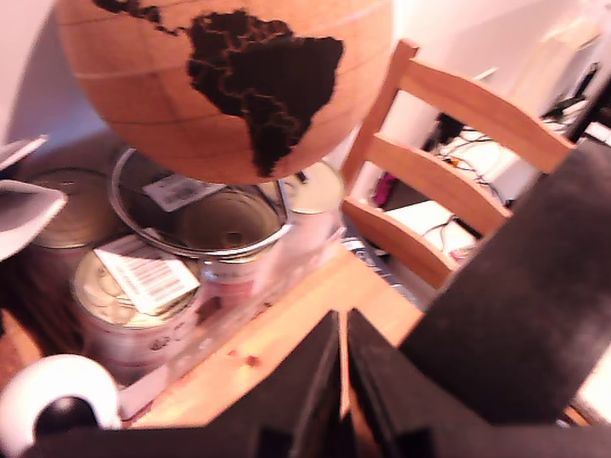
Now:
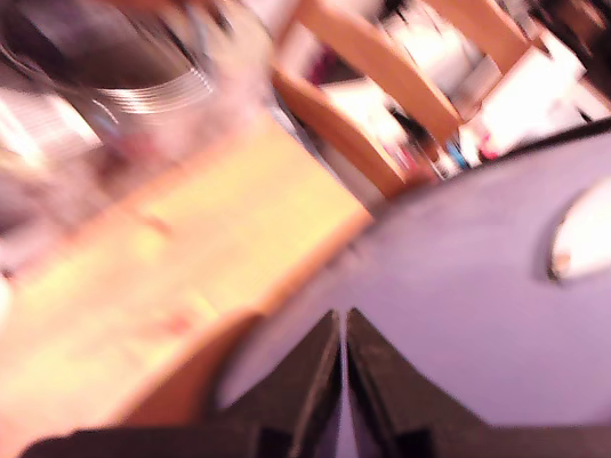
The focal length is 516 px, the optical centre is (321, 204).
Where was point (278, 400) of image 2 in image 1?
on the gripper
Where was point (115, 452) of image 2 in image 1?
on the gripper
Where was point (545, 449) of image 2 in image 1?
on the gripper
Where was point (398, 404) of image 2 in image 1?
on the gripper
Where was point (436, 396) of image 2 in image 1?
on the gripper
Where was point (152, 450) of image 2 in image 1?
on the gripper
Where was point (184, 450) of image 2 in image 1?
on the gripper
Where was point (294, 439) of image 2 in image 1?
on the gripper
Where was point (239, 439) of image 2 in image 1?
on the gripper
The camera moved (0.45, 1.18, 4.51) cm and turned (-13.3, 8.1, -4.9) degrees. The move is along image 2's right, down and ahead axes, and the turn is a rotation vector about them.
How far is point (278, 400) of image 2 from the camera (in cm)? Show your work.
In image 1: it moves with the camera, so can't triangulate
Depth by eye ≈ 8.7 cm
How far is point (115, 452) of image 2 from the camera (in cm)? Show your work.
In image 1: it moves with the camera, so can't triangulate
Depth by eye ≈ 5.5 cm
